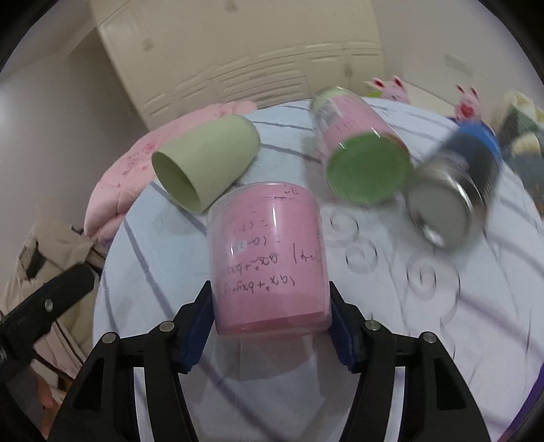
**Question:** depth from camera for pixel (185, 100)
I need it in m. Roughly is fine. Just the number.
**Answer:** 1.52

**Question:** Between pixel (428, 150) and pixel (225, 356), what's closest to the camera?
**Answer:** pixel (225, 356)

**Question:** Along the viewing direction, how far away is pixel (153, 134)? I need it in m. Roughly is fine. Just the number.
**Answer:** 1.14

**Question:** Pixel (175, 101) or pixel (445, 197), farther from camera?
**Answer:** pixel (175, 101)

**Question:** Calculate the distance from pixel (445, 197) to pixel (430, 265). I need it in m. Roughly is fine. Just the number.
**Answer:** 0.05

